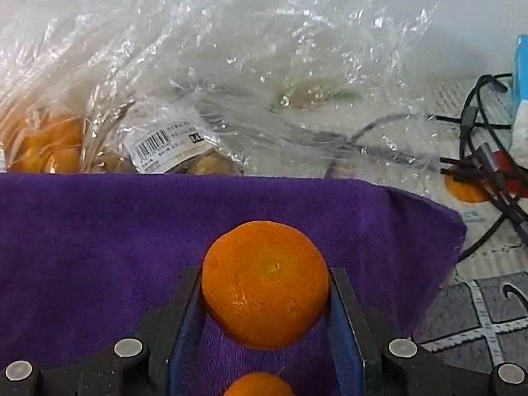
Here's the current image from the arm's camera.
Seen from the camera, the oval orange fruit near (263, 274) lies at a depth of 9.9 cm.
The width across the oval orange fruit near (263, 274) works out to 3.6 cm.
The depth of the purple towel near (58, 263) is 21.2 cm.
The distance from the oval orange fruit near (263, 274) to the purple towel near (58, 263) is 17.7 cm.
